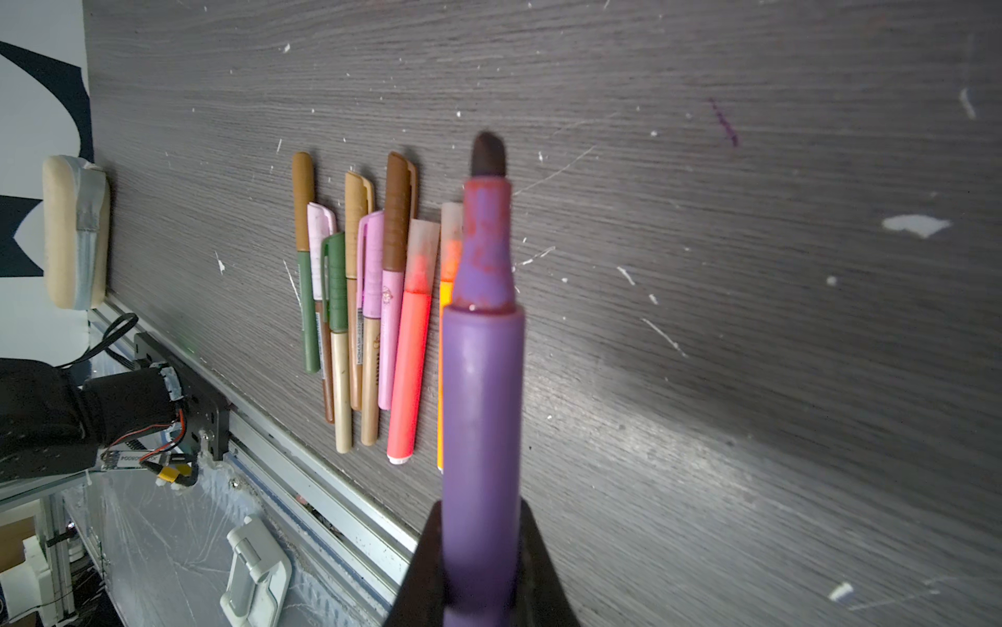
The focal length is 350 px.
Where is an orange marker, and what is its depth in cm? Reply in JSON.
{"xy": [422, 233], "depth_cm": 18.2}
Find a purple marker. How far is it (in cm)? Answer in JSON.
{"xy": [492, 549], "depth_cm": 6.3}
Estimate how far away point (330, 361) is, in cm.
23.5
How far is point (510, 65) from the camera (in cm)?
15.7
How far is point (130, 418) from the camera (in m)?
0.326
